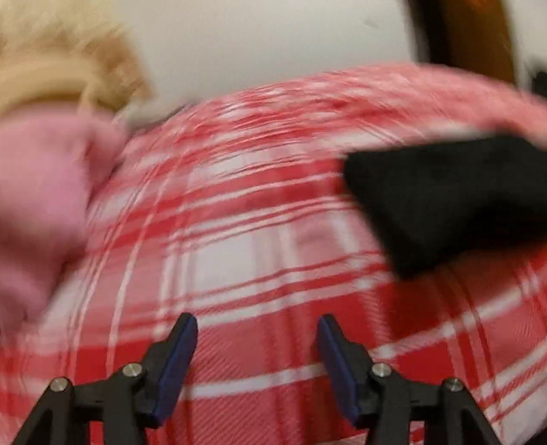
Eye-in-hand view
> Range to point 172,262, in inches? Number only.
7.1
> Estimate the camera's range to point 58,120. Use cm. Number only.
26.0
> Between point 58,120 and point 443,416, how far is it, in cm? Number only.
46.2
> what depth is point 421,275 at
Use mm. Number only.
130
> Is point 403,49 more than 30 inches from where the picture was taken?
Yes.
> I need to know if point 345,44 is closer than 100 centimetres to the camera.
No.
